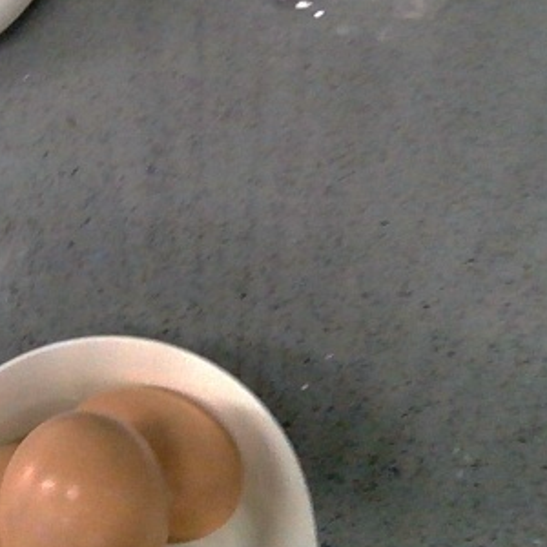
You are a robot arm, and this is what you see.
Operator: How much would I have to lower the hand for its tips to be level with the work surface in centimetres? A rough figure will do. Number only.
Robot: 17
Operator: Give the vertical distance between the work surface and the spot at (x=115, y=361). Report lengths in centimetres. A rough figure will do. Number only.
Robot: 4
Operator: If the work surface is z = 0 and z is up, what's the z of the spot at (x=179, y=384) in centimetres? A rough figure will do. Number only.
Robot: 4
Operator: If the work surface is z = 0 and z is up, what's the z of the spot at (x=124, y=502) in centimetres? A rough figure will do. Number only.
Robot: 8
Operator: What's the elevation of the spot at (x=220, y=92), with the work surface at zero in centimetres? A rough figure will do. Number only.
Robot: 0
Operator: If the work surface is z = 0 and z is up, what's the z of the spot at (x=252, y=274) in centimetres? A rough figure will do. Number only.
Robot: 0
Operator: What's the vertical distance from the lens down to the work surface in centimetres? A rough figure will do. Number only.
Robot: 26
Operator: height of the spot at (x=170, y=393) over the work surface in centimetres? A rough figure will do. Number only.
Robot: 4
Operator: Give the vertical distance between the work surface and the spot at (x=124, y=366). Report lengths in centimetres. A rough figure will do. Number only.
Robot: 4
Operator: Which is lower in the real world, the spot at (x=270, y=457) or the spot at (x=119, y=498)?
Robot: spot at (x=270, y=457)
